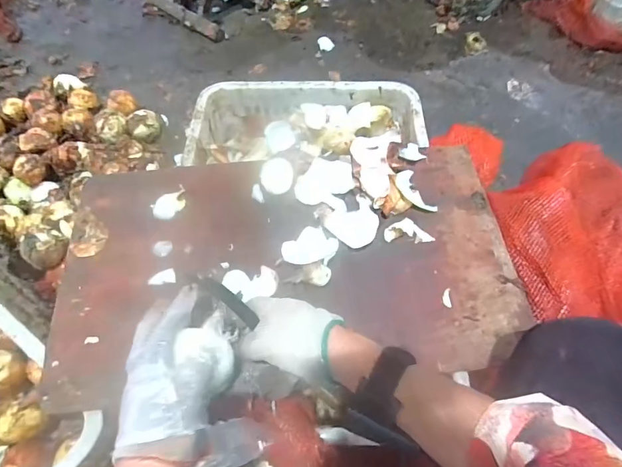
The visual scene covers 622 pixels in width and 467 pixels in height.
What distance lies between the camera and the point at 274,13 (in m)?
1.184

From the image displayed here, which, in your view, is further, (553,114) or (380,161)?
(553,114)

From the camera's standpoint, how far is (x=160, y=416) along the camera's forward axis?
292mm

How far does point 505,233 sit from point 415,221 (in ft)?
0.386

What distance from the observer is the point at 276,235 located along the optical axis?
478mm

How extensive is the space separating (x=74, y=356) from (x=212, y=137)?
15.76 inches

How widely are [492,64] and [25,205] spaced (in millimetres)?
1201

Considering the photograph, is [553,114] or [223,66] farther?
[223,66]

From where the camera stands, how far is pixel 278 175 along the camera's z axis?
20.13 inches

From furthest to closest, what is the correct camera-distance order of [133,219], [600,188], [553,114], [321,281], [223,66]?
[223,66] > [553,114] > [600,188] > [133,219] > [321,281]

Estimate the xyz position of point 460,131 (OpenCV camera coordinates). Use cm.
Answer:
(29.6, -20.2, 76.7)

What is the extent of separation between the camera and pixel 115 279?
1.515 ft

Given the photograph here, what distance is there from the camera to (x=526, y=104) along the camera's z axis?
1.004m

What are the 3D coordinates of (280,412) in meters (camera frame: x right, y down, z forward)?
(-0.031, 0.182, 0.394)

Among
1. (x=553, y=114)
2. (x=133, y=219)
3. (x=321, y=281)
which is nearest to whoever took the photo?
(x=321, y=281)

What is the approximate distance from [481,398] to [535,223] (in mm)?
300

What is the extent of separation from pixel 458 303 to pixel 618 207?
34.7 cm

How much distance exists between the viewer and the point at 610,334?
29.5cm

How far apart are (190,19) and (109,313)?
0.983 metres

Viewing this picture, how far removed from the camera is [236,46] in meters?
1.118

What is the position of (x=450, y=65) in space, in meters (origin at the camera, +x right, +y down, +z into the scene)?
(0.384, -0.460, 1.060)

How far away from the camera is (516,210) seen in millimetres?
505

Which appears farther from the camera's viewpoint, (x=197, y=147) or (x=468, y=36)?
(x=468, y=36)
